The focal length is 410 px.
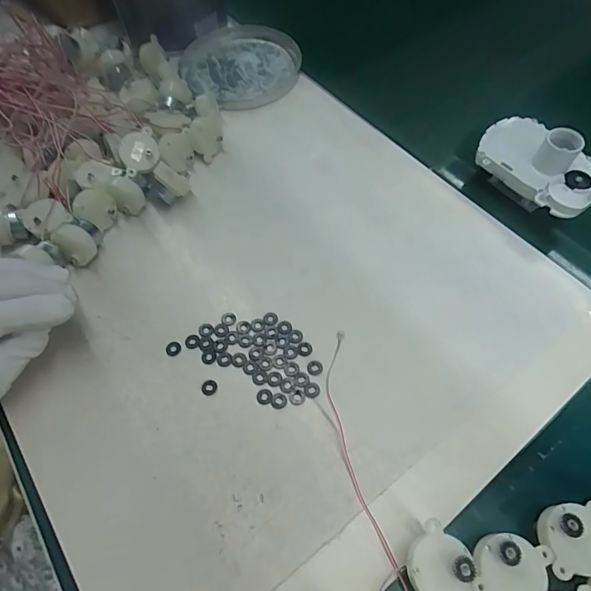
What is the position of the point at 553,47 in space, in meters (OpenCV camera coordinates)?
(0.369, -0.355, 0.591)

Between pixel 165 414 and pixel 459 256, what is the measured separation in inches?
9.71

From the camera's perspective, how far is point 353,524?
0.239m

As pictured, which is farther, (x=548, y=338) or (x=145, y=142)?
(x=145, y=142)

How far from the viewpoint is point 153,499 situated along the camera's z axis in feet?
0.811

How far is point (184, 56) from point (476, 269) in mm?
391

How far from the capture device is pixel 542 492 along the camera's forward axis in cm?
24.5

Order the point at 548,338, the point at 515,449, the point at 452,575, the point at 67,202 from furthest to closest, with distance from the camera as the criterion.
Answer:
the point at 67,202
the point at 548,338
the point at 515,449
the point at 452,575

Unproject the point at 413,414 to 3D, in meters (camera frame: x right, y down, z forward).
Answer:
(0.078, 0.078, 0.271)

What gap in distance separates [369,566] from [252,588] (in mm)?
65

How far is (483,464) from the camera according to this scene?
0.832ft

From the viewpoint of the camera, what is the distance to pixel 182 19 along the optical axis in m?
0.466

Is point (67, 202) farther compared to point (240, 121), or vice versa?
point (240, 121)

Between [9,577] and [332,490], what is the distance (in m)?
0.200

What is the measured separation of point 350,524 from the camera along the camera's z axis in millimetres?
239

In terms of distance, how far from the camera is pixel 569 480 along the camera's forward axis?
247 mm

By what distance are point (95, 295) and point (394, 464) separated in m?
0.247

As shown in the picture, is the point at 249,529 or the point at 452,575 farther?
the point at 249,529

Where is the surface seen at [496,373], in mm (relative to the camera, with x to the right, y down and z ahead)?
(138, 54, 284)

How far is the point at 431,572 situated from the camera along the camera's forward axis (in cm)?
20.6

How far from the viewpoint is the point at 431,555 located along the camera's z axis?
0.210 m

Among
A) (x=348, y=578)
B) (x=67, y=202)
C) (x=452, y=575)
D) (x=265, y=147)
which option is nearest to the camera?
(x=452, y=575)

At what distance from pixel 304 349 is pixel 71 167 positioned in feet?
0.821
